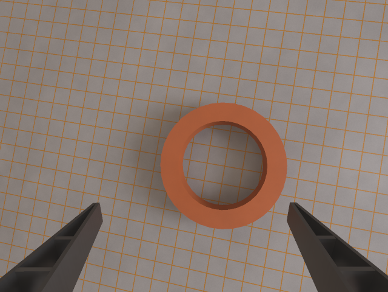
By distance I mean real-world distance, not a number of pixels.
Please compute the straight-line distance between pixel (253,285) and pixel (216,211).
0.082 metres.

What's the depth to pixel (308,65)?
0.238 metres.

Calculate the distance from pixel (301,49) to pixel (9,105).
0.303 metres.

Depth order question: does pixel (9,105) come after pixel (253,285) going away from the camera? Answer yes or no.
Yes.

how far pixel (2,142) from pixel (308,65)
0.319 metres.

